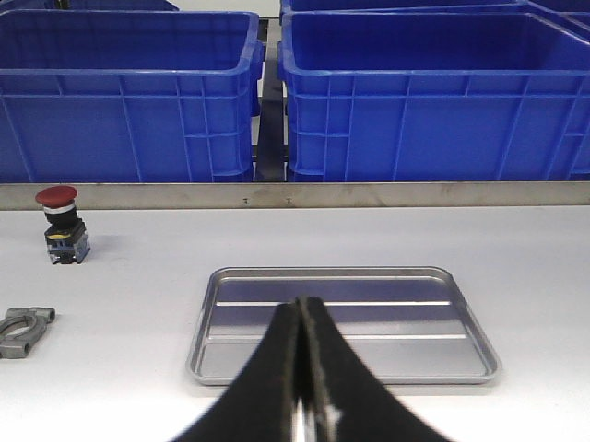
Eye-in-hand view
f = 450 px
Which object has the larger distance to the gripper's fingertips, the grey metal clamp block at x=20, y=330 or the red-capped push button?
the red-capped push button
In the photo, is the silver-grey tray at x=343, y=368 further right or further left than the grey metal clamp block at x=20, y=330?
right
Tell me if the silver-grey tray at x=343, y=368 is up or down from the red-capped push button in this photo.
down
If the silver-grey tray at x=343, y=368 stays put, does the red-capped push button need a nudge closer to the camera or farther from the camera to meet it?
closer
